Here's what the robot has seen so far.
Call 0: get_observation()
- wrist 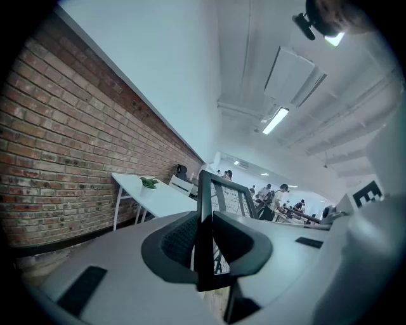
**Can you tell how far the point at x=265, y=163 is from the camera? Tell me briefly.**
Around 3.30 m.

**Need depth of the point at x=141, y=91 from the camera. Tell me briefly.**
0.54 m from the camera.

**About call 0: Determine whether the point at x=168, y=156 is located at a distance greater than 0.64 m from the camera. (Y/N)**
Y

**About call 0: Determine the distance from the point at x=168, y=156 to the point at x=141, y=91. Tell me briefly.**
About 1.01 m.

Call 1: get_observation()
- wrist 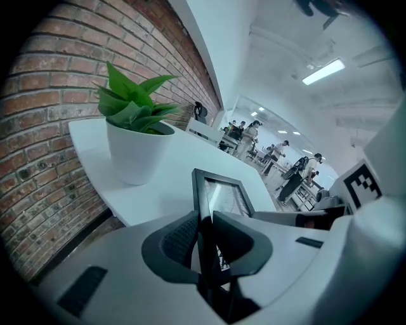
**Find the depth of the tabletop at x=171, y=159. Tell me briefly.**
It's roughly 0.27 m from the lens.

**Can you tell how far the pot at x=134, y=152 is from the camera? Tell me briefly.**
Close to 0.10 m.

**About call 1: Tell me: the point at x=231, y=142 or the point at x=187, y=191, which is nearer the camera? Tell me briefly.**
Going with the point at x=187, y=191.

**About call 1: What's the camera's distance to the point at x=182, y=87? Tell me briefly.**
Estimated at 0.73 m.

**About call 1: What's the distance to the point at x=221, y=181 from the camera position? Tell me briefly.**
About 0.15 m from the camera.

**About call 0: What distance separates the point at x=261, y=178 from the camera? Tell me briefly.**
Roughly 4.34 m.

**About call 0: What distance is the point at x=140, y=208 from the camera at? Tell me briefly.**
It's about 1.07 m away.

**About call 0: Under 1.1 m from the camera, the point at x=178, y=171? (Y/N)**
N

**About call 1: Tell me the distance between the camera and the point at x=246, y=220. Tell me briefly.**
0.08 m or so.

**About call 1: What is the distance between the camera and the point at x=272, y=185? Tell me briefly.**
About 2.84 m.

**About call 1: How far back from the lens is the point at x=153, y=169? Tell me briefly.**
The camera is 0.15 m from the point at x=153, y=169.

